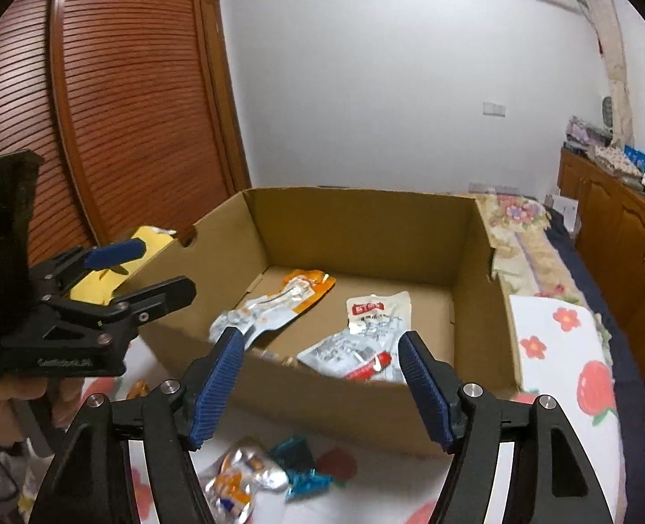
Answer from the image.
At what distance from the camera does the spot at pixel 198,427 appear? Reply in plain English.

Estimated at 61 millimetres.

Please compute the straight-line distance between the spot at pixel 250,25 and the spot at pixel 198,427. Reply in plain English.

Around 2406 millimetres.

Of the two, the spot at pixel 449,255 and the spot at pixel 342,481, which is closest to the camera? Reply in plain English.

Pretty sure it's the spot at pixel 342,481.

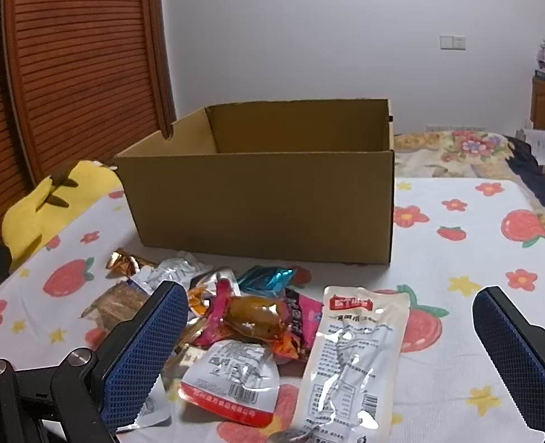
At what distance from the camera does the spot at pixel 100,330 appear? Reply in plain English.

Estimated at 298 millimetres.

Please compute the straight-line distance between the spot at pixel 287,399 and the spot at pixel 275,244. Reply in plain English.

Around 169 millimetres.

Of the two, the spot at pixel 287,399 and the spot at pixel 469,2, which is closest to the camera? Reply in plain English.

Pretty sure it's the spot at pixel 287,399.

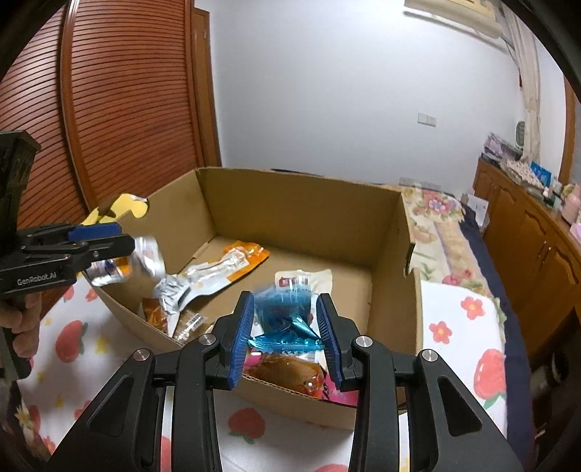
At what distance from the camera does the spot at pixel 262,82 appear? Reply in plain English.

Estimated at 1621 millimetres.

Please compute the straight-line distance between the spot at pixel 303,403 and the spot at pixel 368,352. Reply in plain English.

Around 50 millimetres.

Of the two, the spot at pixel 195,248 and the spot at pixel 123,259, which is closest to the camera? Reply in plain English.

Pretty sure it's the spot at pixel 123,259.

